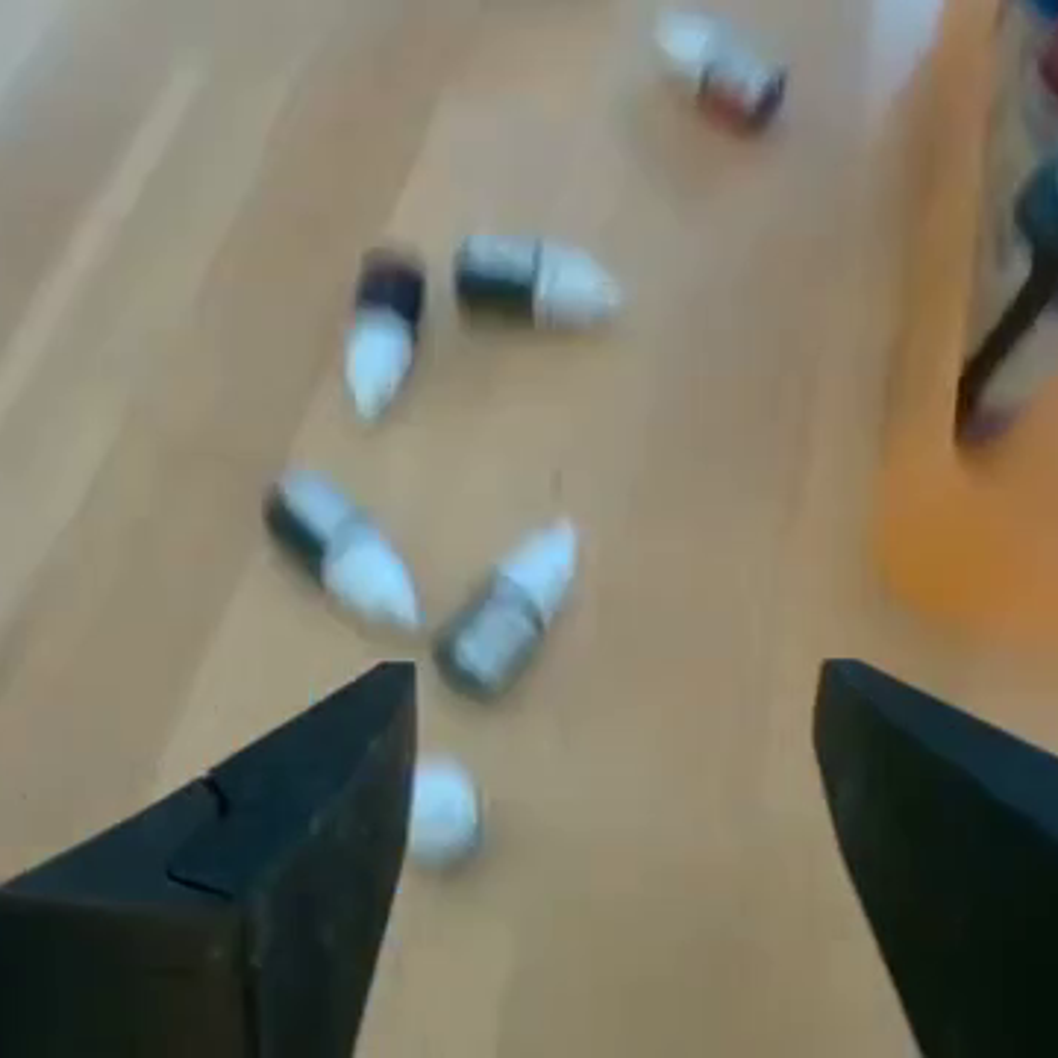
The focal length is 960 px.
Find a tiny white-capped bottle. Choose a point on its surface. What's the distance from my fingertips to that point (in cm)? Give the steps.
Where the fingertips would meet: at (593, 706), depth ~ 11.0 cm
Tiny white-capped bottle: at (324, 530), depth ~ 23.6 cm
Forward = object depth - fingertip depth = 23.6 - 11.0 = 12.6 cm
Right of the fingertips ~ -5.5 cm
Down from the fingertips ~ -2.1 cm
Total distance = sqrt(forward**2 + right**2 + down**2) = sqrt(12.6**2 + (-5.5)**2 + (-2.1)**2) = 13.9 cm
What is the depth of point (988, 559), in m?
0.226
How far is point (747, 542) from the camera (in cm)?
25.6
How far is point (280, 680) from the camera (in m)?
0.236
